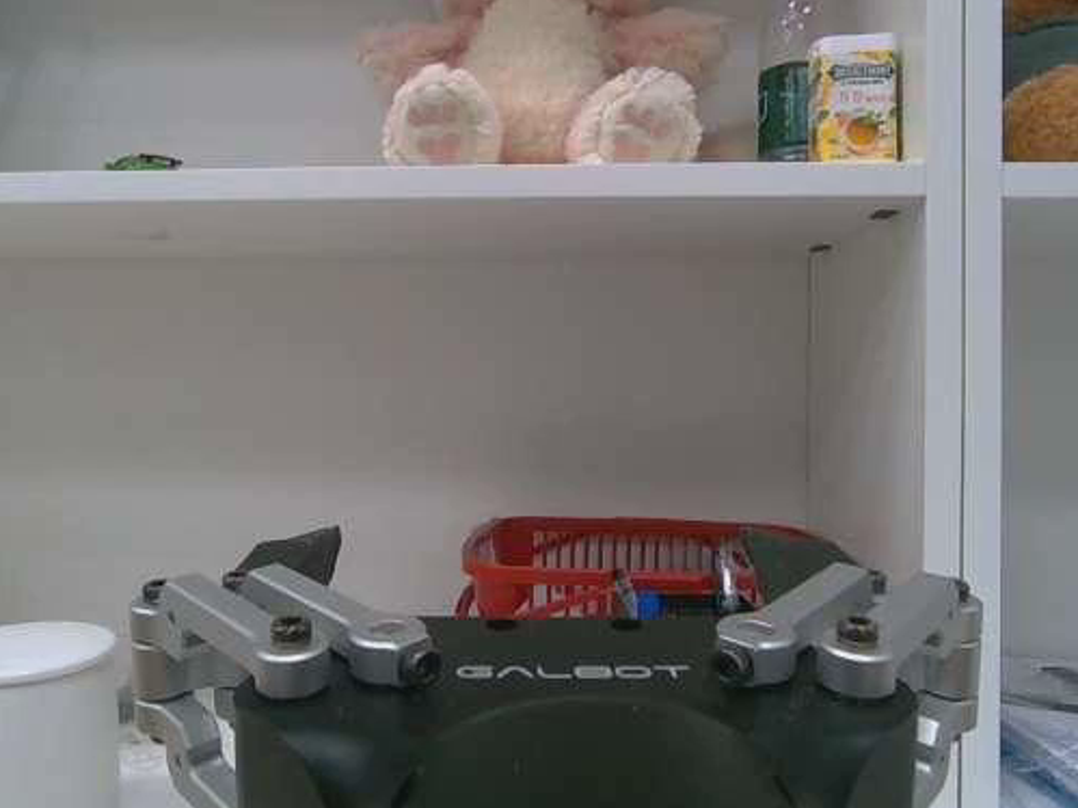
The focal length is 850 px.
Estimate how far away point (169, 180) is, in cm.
47.5
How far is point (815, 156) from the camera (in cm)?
48.7
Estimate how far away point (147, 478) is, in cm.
72.4
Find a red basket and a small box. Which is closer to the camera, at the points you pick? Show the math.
Red basket: pixel (664, 549), depth ≈ 66.9 cm
Small box: pixel (854, 68), depth ≈ 46.9 cm
Comparison: 46.9 < 66.9
Answer: small box
